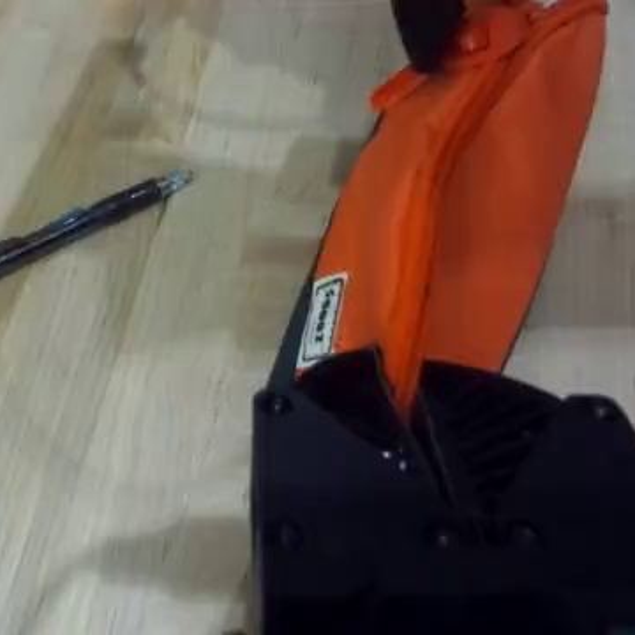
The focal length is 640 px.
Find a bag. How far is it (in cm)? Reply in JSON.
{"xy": [485, 212], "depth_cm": 21.5}
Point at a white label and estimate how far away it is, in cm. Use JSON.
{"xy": [321, 321], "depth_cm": 22.3}
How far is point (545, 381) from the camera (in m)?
0.270
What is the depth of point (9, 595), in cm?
25.5
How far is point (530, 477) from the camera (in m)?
0.133
